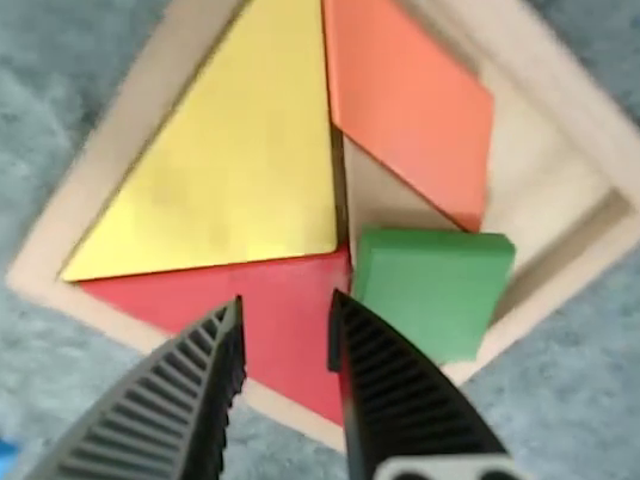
The spot at pixel [410, 474] is at a depth of 8cm.
The spot at pixel [515, 220] is at a depth of 13cm.
The spot at pixel [289, 443] is at a depth of 18cm.
The spot at pixel [272, 299] is at a depth of 13cm.
The spot at pixel [147, 235] is at a depth of 12cm.
The spot at pixel [578, 392] is at a depth of 18cm.
The spot at pixel [289, 443] and the spot at pixel [578, 392] sit about 9cm from each other.
